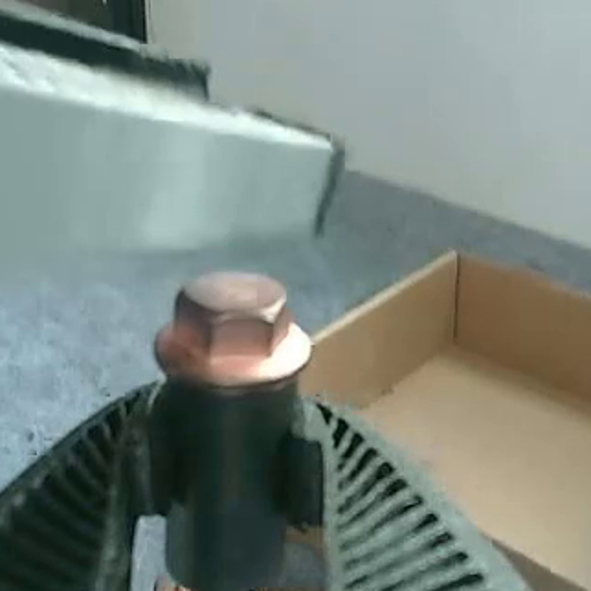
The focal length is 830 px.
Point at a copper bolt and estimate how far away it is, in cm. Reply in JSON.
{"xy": [230, 336], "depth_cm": 10.7}
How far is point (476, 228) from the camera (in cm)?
53.9
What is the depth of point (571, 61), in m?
0.483
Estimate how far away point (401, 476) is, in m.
0.101
